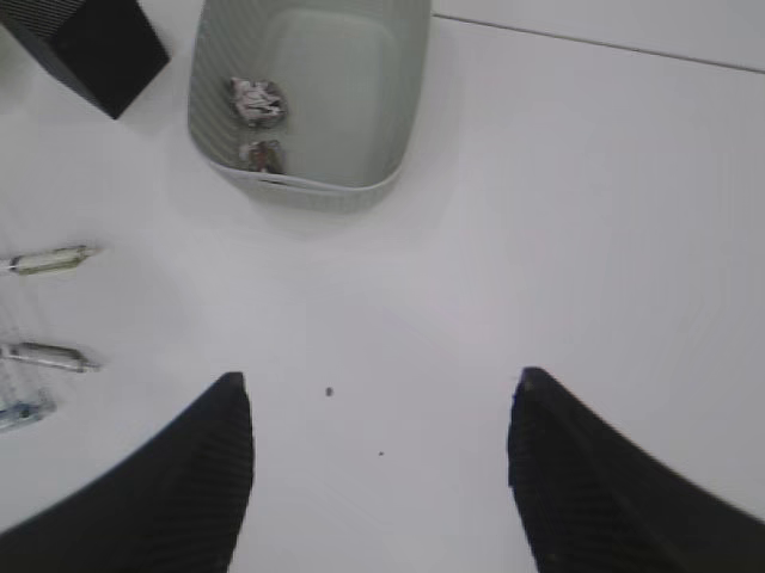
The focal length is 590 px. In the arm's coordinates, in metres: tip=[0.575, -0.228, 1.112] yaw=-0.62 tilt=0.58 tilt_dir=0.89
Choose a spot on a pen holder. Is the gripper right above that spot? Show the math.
Pen holder: pixel (99, 47)
Where the gripper would land: (353, 362)
Gap right in the picture ≈ -0.181 m
Gap up in the picture ≈ 0.225 m
Picture right, in the arm's axes = (cos(yaw), sin(yaw)) = (cos(-0.62), sin(-0.62)) = (0.814, -0.581)
Picture up, in the arm's axes = (-sin(yaw), cos(yaw)) = (0.581, 0.814)
Move = gap right * picture right + gap up * picture up = -0.181 * (0.814, -0.581) + 0.225 * (0.581, 0.814) = (-0.017, 0.288) m
Target = tip + move = (0.575, -0.228) + (-0.017, 0.288) = (0.558, 0.060) m
Length of the move = sqrt((-0.017)^2 + 0.288^2) = 0.289 m
Lined up (within 0.02 m)? 0.289 >= 0.02, so no
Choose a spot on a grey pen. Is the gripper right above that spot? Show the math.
Grey pen: pixel (38, 355)
Where the gripper would land: (353, 362)
Gap right in the picture ≈ -0.229 m
Gap up in the picture ≈ 0.007 m
Picture right, in the arm's axes = (cos(yaw), sin(yaw)) = (cos(-0.62), sin(-0.62)) = (0.814, -0.581)
Picture up, in the arm's axes = (-sin(yaw), cos(yaw)) = (0.581, 0.814)
Move = gap right * picture right + gap up * picture up = -0.229 * (0.814, -0.581) + 0.007 * (0.581, 0.814) = (-0.182, 0.139) m
Target = tip + move = (0.575, -0.228) + (-0.182, 0.139) = (0.393, -0.089) m
Length of the move = sqrt((-0.182)^2 + 0.139^2) = 0.229 m
Lined up (within 0.02 m)? 0.229 >= 0.02, so no
